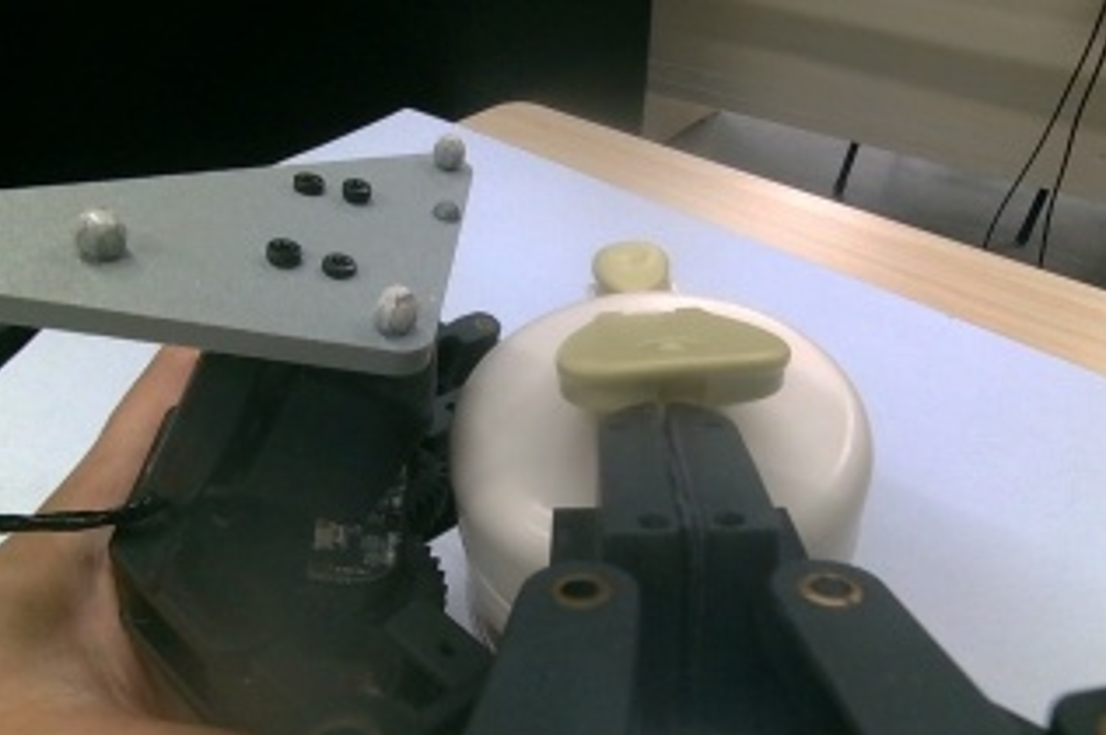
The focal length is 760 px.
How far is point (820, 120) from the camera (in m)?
1.444
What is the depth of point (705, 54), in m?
1.502
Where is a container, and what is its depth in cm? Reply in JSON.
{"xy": [554, 421], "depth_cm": 11.8}
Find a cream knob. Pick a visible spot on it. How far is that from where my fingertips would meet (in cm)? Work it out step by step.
Where the fingertips would meet: pixel (653, 463), depth ≈ 11.2 cm
Cream knob: pixel (670, 355), depth ≈ 10.1 cm
Ahead = object depth − fingertip depth = 10.1 − 11.2 = -1.1 cm
Right of the fingertips ≈ 0.1 cm
Down from the fingertips ≈ -1.5 cm
Total distance = √(ahead² + right² + down²) = √((-1.1)² + 0.1² + (-1.5)²) = 1.9 cm
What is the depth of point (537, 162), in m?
0.469
